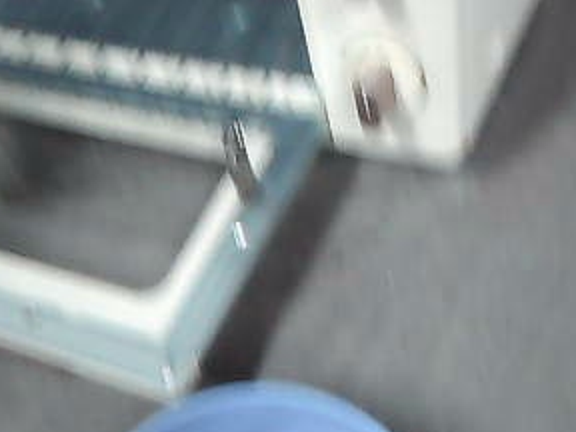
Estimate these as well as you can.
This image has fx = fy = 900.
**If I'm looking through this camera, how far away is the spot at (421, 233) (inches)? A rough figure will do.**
approximately 17 in

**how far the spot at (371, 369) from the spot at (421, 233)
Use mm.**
approximately 76 mm

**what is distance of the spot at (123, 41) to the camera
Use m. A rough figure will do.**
approximately 0.52 m

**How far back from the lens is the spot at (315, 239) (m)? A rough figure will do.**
approximately 0.45 m

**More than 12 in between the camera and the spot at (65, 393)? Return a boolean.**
true

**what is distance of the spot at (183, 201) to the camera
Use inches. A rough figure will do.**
approximately 19 in

